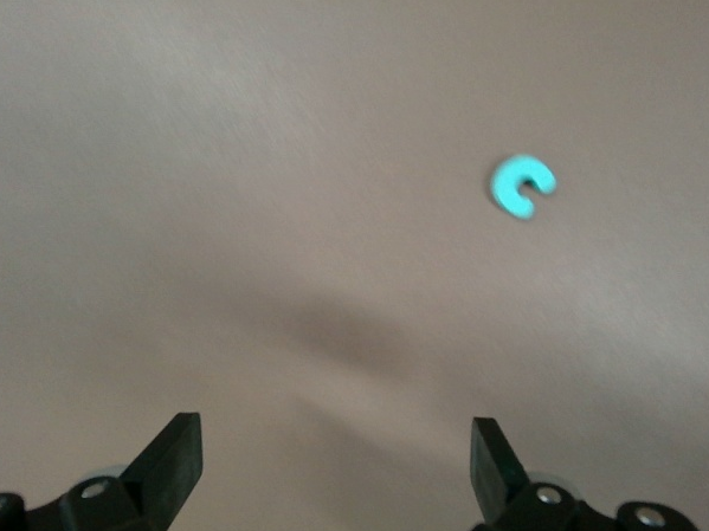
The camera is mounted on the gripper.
The picture puts the spot at (443, 83) at a depth of 203 mm.
The distance between the lens and the spot at (251, 11) is 206 mm.
The picture puts the spot at (40, 107) at a depth of 216 mm.
The vector from the spot at (307, 509) to the spot at (443, 83) has a length of 212 mm.
The distance between the lens and the spot at (278, 278) is 216 mm.
